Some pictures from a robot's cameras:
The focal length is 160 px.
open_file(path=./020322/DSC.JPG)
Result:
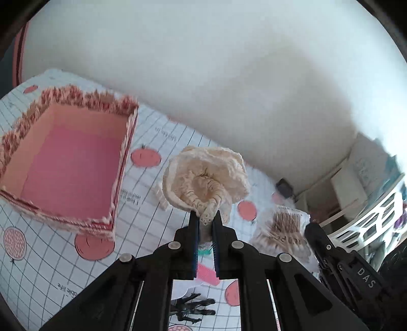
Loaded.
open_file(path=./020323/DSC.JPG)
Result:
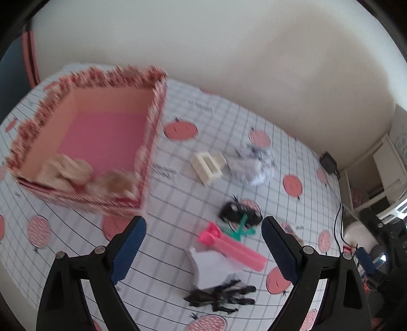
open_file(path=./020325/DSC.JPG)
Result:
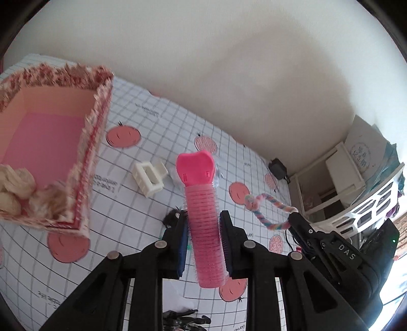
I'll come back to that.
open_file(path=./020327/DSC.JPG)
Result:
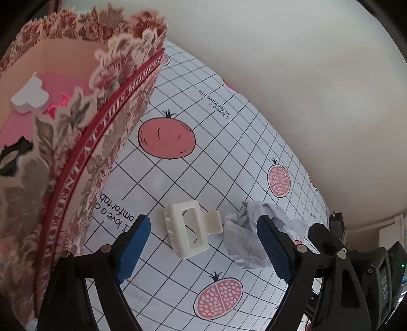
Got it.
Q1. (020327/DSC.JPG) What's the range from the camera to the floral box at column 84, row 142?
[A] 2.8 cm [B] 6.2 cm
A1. B

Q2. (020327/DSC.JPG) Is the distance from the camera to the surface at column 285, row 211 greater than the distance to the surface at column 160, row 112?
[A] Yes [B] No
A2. A

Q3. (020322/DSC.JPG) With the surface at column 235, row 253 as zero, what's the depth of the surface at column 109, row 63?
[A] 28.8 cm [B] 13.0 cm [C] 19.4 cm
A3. A

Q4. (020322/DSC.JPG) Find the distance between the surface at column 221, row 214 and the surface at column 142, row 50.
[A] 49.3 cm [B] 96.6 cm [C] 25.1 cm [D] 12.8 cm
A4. A

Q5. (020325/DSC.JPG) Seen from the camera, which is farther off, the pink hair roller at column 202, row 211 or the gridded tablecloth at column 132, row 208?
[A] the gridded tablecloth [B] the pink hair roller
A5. A

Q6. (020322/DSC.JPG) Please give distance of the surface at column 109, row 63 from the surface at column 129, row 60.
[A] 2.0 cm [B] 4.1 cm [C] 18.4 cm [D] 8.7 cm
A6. D

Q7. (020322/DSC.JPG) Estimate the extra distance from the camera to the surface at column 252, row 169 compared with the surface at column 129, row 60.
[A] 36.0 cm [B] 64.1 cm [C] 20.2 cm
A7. C

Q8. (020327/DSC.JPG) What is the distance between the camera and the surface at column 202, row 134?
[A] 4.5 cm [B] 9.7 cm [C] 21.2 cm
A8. C

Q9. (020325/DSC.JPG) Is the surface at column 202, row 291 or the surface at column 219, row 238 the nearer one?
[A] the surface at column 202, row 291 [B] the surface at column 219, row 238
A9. B

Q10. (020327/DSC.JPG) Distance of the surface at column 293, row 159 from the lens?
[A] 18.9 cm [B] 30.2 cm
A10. B

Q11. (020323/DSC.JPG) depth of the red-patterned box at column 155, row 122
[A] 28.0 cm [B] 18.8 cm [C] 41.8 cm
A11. B

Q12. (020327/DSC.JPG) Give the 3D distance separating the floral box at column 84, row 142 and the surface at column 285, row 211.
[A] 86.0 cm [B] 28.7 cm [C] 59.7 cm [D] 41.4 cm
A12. B

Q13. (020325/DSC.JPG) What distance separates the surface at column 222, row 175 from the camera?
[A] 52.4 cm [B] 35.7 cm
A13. B

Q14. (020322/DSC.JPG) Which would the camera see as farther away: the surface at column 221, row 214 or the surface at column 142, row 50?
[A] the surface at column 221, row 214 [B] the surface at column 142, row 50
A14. B

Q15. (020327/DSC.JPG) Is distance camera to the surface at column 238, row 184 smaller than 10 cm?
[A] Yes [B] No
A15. B

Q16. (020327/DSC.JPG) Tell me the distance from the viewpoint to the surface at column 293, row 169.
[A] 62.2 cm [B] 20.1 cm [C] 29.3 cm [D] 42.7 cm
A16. C

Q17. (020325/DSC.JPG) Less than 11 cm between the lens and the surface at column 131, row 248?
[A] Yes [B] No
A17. B

